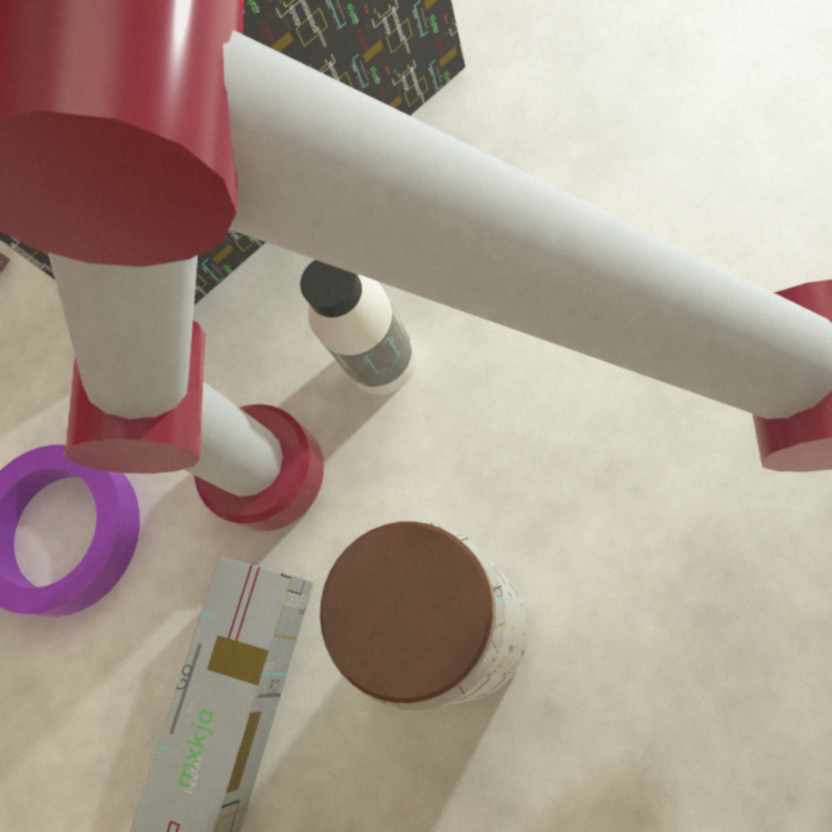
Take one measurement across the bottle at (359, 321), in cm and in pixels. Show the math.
True size ≈ 4.3 cm
Opposite edges: (322, 344), (390, 304)
Size in pixels = √((390 - 322)² + (344 - 304)²) = 79 px
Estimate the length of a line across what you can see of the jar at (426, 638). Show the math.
True size ≈ 7.6 cm
Opposite edges: (404, 522), (440, 706)
Size in pixels = √((440 - 404)² + (706 - 522)²) = 187 px
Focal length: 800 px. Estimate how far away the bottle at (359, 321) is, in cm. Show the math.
Distance = focal length × true size / size in pixels = 800 × 4.3 / 79 = 43.5 cm
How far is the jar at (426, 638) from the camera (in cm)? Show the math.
Distance = focal length × true size / size in pixels = 800 × 7.6 / 187 = 32.5 cm
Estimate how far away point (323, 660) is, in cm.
46.9
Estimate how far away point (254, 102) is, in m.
0.17
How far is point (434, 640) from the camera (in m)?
0.32
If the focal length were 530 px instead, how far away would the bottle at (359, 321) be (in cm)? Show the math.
Distance = focal length × true size / size in pixels = 530 × 4.3 / 79 = 28.8 cm
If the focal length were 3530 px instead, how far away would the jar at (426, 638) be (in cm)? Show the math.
Distance = focal length × true size / size in pixels = 3530 × 7.6 / 187 = 143.5 cm
